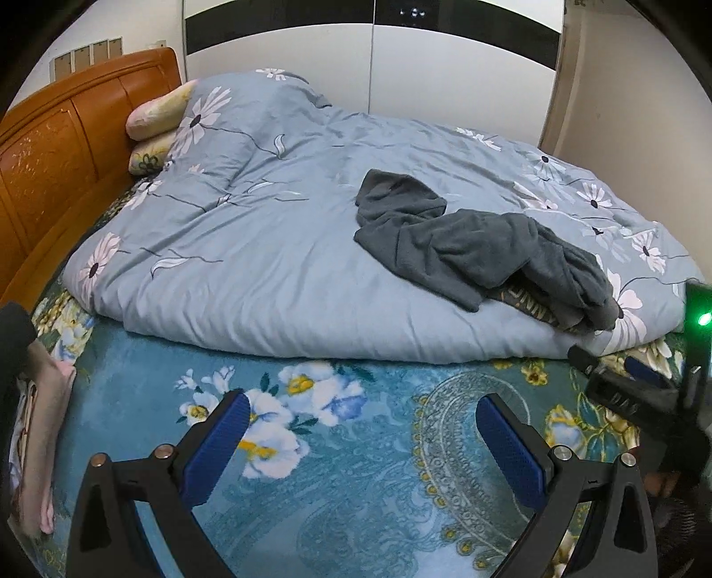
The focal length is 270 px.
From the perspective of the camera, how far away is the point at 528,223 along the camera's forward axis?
11.61 inches

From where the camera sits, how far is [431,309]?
0.981 feet

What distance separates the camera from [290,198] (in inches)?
17.81

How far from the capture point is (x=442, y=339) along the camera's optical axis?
27.8 centimetres

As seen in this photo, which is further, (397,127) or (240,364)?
(397,127)

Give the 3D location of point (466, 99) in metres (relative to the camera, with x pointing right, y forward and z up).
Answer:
(0.428, 0.789, 0.837)

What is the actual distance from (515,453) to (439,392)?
211mm

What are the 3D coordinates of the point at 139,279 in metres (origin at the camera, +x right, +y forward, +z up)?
(-0.326, 0.315, 0.047)

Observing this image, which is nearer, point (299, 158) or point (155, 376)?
point (155, 376)

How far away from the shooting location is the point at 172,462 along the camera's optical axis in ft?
0.205

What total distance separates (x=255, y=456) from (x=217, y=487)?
0.058 meters

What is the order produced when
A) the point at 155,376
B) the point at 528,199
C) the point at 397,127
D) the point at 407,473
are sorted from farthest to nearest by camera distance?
the point at 397,127 → the point at 528,199 → the point at 155,376 → the point at 407,473

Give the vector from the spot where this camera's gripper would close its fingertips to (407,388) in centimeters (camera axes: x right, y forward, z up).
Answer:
(5.3, 15.6, -4.8)

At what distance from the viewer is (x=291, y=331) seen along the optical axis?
0.949 feet

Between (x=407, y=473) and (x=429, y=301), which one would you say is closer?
(x=407, y=473)

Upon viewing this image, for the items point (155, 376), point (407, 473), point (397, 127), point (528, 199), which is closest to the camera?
point (407, 473)

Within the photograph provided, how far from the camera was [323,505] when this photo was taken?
0.701 feet

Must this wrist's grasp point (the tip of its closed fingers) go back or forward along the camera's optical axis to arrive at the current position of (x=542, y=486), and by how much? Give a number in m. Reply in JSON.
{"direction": "back", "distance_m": 0.073}

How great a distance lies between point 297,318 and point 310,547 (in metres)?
0.241

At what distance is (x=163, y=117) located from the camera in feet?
1.794

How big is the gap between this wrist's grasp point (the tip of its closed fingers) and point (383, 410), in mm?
160

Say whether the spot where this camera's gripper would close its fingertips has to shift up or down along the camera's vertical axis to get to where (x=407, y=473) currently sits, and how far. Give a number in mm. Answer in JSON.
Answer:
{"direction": "down", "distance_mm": 123}

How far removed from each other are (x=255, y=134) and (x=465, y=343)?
0.640 m

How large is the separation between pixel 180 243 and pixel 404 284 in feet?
1.151

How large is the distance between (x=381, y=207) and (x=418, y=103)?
79.8 centimetres

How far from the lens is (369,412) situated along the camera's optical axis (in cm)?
27.2

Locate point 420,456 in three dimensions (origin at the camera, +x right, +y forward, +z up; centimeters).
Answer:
(6.2, 24.4, -14.4)
